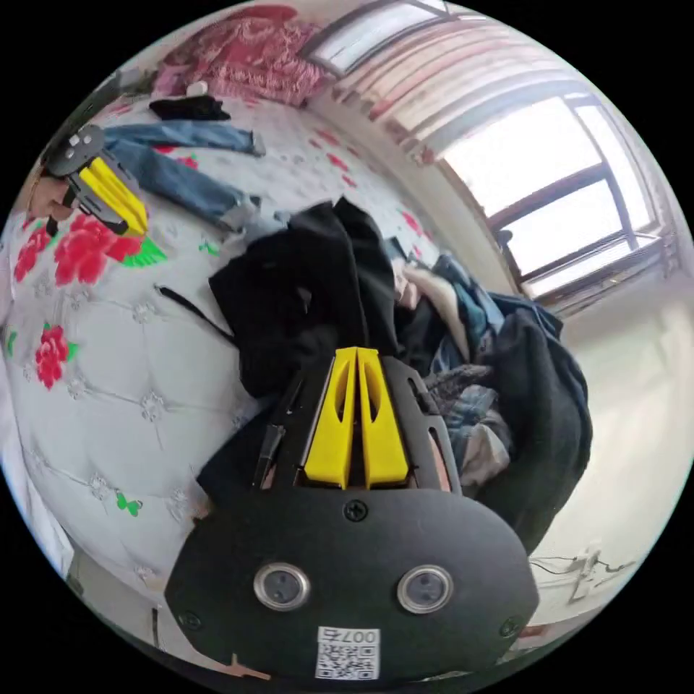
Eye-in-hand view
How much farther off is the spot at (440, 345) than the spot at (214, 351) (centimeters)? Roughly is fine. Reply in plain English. The depth gap between the spot at (214, 351) and the farther spot at (440, 345) is 12 centimeters.
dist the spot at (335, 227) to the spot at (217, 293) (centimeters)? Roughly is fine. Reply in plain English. The real-world distance between the spot at (335, 227) and the spot at (217, 293) is approximately 20 centimeters.
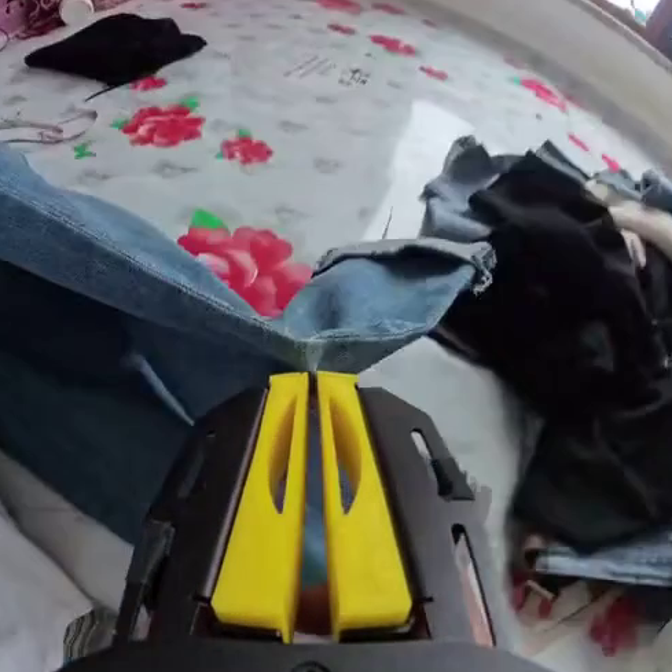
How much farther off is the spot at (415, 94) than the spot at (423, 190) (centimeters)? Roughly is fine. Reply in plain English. The depth gap between the spot at (423, 190) and the farther spot at (415, 94) is 22 centimeters.
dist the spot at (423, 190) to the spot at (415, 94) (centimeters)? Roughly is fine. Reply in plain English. The real-world distance between the spot at (423, 190) and the spot at (415, 94) is approximately 40 centimeters.
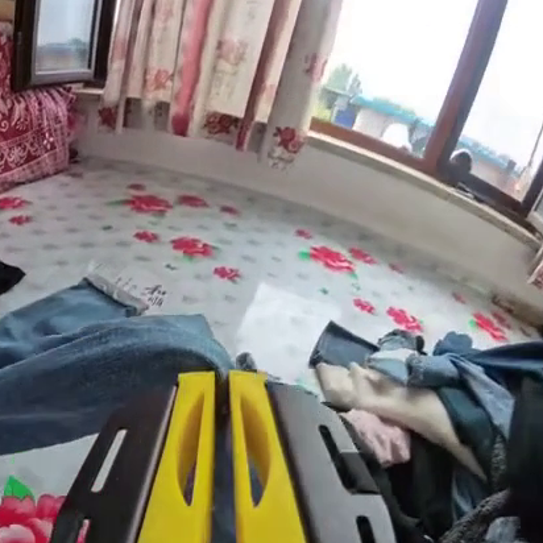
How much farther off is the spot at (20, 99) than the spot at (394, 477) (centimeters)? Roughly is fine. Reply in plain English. The depth gap between the spot at (394, 477) and the farther spot at (20, 99) is 82 centimeters.
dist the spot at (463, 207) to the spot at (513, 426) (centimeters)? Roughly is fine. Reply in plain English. The real-world distance between the spot at (463, 207) and the spot at (513, 426) is approximately 149 centimeters.
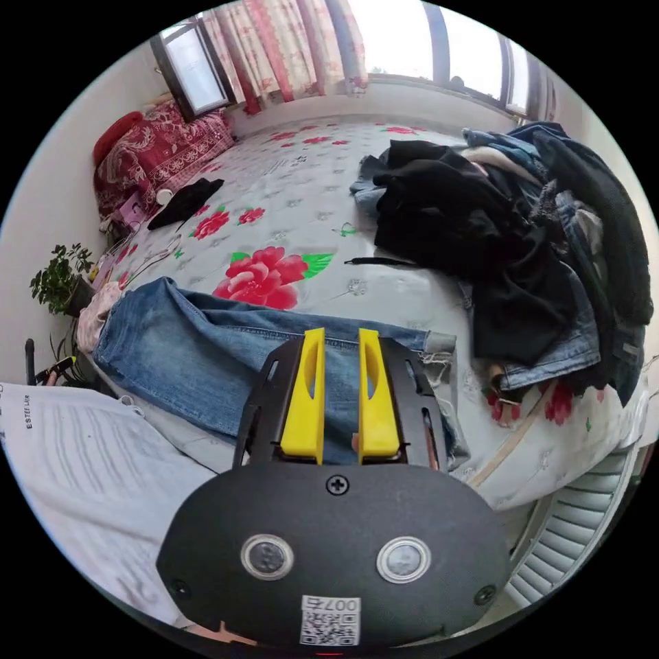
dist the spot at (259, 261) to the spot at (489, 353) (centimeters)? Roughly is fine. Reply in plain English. The real-world distance between the spot at (259, 261) and the spot at (489, 353) is approximately 47 centimeters.
